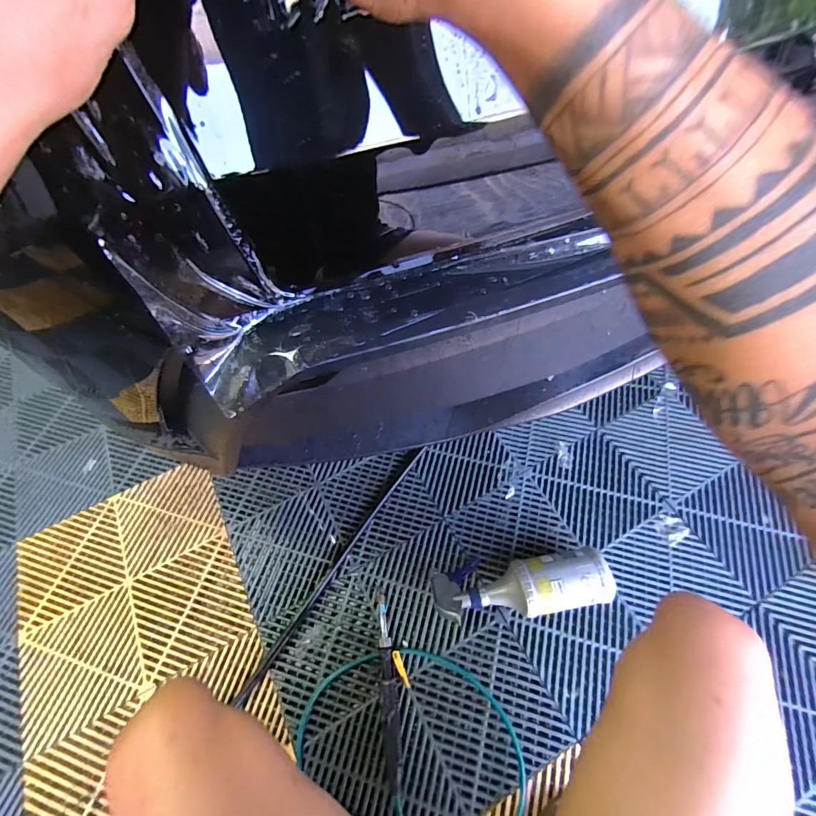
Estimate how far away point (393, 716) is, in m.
0.651
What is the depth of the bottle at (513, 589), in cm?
70.7
